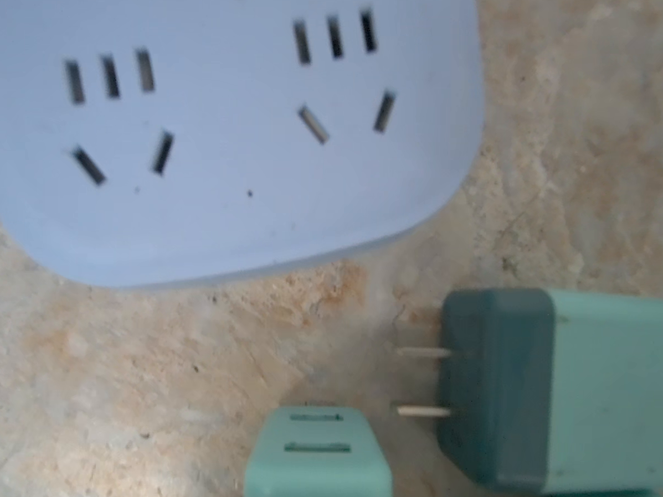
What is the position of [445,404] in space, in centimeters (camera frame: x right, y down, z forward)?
(3.0, 3.9, 9.6)

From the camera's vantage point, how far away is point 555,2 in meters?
0.12

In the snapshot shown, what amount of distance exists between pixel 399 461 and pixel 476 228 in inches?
2.51

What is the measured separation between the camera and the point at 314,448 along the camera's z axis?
0.225ft

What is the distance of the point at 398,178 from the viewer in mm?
75

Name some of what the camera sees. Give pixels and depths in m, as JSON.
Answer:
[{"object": "blue socket block", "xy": [209, 119], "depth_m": 0.072}, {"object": "teal plug", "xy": [315, 482], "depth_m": 0.057}]

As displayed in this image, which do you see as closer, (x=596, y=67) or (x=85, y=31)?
(x=85, y=31)

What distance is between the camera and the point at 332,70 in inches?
2.96

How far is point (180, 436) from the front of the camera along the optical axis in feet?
0.30

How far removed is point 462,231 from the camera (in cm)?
10.7

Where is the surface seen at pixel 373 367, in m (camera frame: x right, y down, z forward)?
(0.011, 0.031, 0.100)

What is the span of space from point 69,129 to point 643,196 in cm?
14.2

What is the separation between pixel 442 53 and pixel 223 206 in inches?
1.96

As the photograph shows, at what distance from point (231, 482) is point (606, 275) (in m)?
0.12

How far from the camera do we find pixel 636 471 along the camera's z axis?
0.255ft

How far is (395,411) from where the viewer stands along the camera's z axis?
9.9cm

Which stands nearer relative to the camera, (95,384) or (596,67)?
(95,384)
